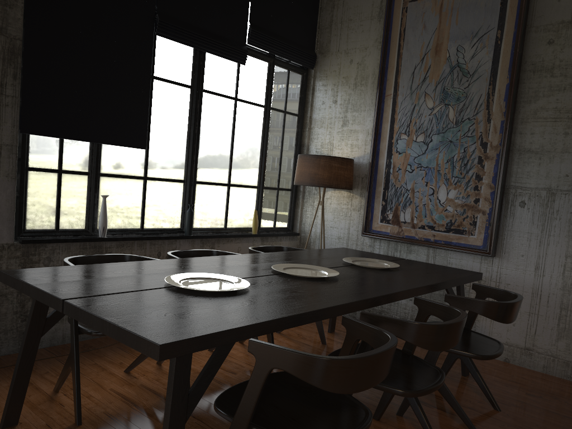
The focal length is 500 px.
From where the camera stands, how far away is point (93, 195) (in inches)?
186

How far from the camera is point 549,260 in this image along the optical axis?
16.5 ft

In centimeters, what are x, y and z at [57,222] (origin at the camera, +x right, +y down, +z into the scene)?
(-208, -7, 452)

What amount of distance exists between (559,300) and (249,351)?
13.3ft

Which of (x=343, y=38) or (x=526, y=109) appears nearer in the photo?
(x=526, y=109)

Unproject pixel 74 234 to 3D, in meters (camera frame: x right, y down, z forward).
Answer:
(-1.97, 0.04, 4.62)

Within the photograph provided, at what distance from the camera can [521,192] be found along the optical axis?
518 cm

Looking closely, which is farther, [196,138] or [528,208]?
[196,138]

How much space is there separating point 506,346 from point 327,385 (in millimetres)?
3980

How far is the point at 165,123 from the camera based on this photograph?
5263 millimetres

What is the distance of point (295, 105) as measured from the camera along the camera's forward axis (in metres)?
6.81

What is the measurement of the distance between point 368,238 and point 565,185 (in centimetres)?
232

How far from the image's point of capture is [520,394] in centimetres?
443

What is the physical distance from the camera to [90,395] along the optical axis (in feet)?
11.9

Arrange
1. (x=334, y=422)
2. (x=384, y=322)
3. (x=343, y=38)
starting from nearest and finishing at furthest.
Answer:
(x=334, y=422), (x=384, y=322), (x=343, y=38)

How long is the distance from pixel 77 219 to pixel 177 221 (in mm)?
1156

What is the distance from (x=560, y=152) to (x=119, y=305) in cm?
450

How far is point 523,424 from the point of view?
383cm

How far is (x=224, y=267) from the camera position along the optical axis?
374 cm

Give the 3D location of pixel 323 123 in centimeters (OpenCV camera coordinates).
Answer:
(51, -148, 682)

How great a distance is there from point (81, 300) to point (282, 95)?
474cm

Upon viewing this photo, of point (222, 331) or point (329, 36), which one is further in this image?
point (329, 36)

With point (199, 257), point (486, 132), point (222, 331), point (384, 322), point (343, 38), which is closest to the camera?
point (222, 331)
